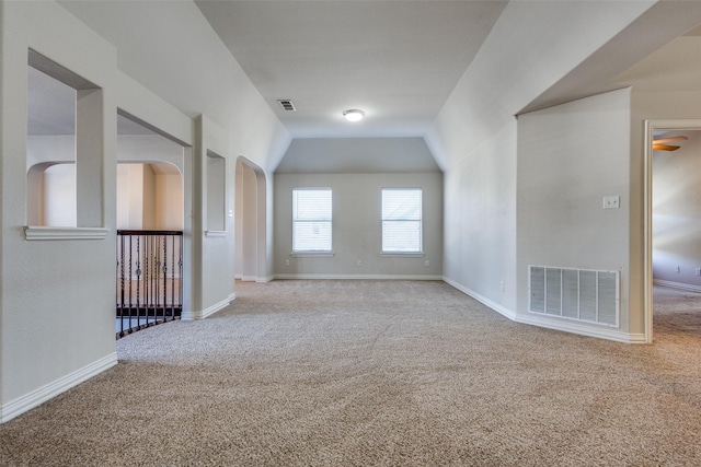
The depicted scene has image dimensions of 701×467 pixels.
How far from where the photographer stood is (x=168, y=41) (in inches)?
117

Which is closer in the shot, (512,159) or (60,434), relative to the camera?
(60,434)

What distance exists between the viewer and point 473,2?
9.75 feet

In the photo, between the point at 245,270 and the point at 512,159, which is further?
the point at 245,270

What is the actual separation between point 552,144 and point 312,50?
9.26 feet

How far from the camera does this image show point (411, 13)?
10.3 ft

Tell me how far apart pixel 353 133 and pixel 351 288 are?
3103 millimetres

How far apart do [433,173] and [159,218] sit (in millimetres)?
6641

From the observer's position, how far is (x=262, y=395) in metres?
2.17

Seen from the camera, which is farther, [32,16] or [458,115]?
[458,115]

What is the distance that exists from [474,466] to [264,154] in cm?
595

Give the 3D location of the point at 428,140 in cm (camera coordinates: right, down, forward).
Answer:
(161, -191, 707)

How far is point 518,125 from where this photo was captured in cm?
400

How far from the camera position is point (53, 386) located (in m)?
2.14

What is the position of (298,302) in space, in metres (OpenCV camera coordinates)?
(-0.78, 1.03, 5.16)

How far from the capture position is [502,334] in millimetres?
3523

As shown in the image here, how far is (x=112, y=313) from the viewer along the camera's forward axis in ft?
8.84

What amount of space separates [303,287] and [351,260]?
1571 millimetres

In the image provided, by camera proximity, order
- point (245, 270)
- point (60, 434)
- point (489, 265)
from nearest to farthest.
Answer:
point (60, 434), point (489, 265), point (245, 270)

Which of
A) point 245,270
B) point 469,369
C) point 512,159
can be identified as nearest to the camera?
point 469,369

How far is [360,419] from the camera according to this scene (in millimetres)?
1889

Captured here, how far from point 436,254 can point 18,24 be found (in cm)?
715

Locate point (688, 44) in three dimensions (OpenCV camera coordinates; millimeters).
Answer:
(2818, -1580, 2873)
